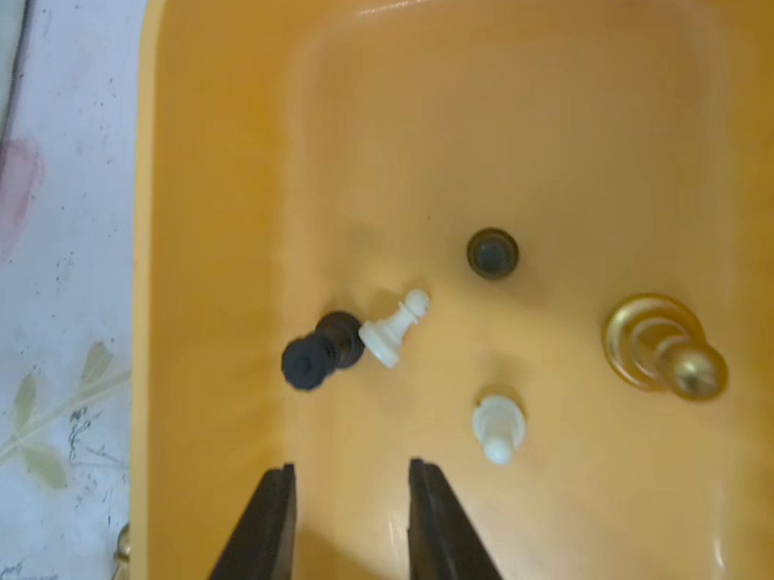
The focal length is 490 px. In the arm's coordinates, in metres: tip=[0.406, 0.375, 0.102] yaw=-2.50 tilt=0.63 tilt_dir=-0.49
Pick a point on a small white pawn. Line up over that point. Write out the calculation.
Small white pawn: pixel (383, 334)
Spot straight below the gripper: (409, 403)
Error right in the picture ≈ -0.006 m
Error up in the picture ≈ 0.022 m
Picture right, in the arm's axes = (cos(yaw), sin(yaw)) = (cos(-2.50), sin(-2.50)) = (-0.801, -0.598)
Picture up, in the arm's axes = (-sin(yaw), cos(yaw)) = (0.598, -0.801)
Move = error right × picture right + error up × picture up = -0.006 × (-0.801, -0.598) + 0.022 × (0.598, -0.801) = (0.018, -0.014) m
New position = tip + move = (0.406, 0.375) + (0.018, -0.014) = (0.424, 0.361) m
Distance to move = √(0.018² + (-0.014)²) = 0.023 m
Lined up before moving (within 0.02 m)? 0.023 ≥ 0.02, so no
